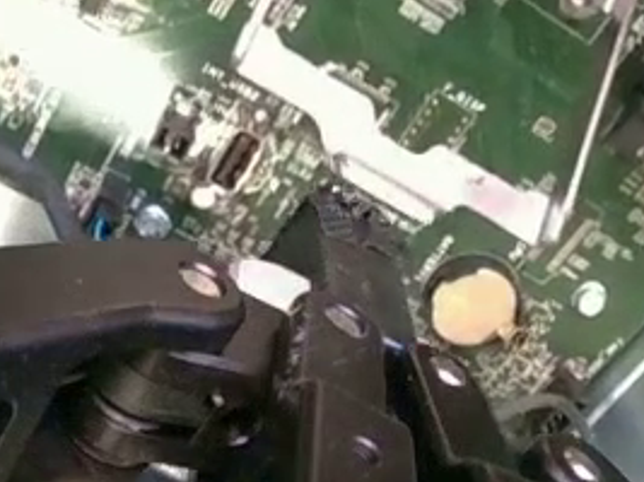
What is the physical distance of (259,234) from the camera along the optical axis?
213 millimetres

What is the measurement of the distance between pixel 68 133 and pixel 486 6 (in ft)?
0.290

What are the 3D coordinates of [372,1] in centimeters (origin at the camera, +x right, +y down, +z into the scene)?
(1.0, -4.6, 19.1)

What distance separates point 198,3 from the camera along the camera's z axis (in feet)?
0.624

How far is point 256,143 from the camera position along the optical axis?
0.190 meters

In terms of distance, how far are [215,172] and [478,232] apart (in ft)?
0.202

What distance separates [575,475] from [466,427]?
1.4cm

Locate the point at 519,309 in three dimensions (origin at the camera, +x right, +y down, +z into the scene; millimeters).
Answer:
(44, 16, 219)

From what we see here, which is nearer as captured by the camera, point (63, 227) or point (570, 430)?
point (63, 227)

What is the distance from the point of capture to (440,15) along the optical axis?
19.3cm

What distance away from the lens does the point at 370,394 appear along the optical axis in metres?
0.111

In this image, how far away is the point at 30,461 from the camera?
0.101 meters

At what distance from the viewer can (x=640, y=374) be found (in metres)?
0.224

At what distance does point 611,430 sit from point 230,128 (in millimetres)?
113

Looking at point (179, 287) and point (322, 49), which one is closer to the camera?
point (179, 287)

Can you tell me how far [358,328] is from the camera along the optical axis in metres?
0.128

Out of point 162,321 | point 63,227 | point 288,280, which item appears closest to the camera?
point 162,321
